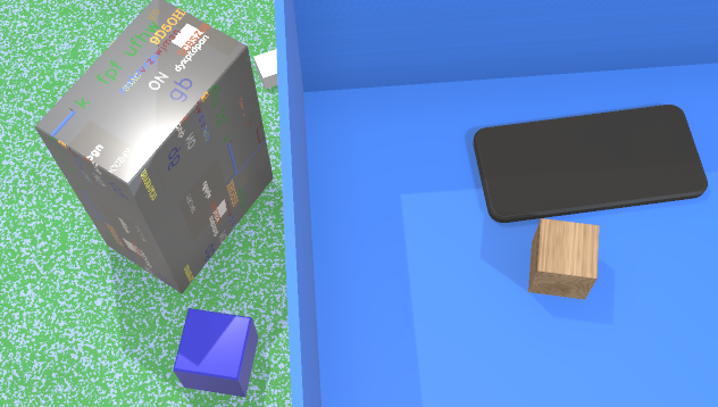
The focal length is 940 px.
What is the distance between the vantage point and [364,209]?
626 mm

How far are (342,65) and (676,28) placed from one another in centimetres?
22.5

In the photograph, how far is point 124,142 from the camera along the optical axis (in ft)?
1.57

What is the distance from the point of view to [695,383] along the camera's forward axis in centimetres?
57.1

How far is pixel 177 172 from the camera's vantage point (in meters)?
0.51

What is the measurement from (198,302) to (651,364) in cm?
28.6

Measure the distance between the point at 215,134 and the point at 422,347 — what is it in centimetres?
18.4

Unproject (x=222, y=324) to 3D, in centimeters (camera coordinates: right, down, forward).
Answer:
(-8.1, 7.2, 55.3)

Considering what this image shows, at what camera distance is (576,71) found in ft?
2.20

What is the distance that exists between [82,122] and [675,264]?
377 millimetres

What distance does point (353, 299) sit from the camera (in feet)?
1.96

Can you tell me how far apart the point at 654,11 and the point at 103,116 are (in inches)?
14.16

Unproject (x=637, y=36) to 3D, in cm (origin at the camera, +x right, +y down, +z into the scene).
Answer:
(18.8, -11.2, 64.1)

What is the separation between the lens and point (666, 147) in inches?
25.05

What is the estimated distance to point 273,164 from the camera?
0.65 meters

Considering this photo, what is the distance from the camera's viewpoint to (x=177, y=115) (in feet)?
1.60

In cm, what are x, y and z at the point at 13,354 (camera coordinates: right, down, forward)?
(-21.9, 9.5, 58.6)
